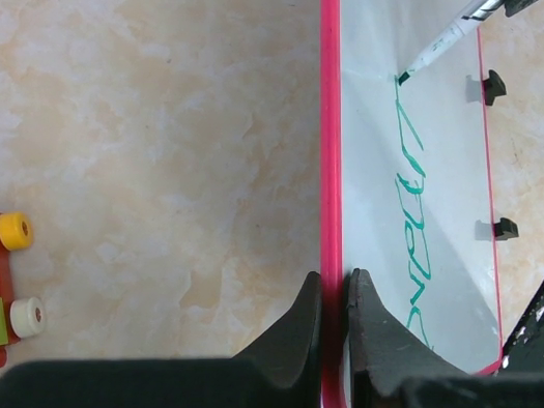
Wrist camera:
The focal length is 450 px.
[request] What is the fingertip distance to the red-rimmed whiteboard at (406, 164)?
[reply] 86 mm
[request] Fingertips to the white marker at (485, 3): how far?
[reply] 137 mm
